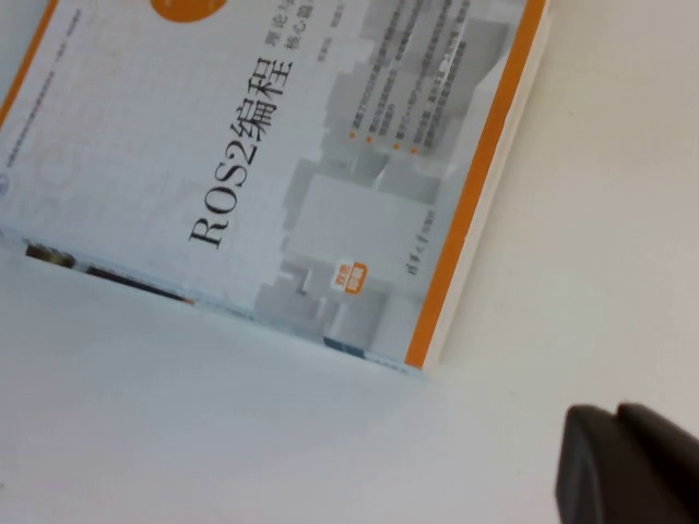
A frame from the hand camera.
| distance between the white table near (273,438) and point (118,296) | 119 mm |
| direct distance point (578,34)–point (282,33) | 157 mm |
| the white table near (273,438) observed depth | 332 mm |
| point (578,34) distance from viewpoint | 355 mm |
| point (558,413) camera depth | 309 mm |
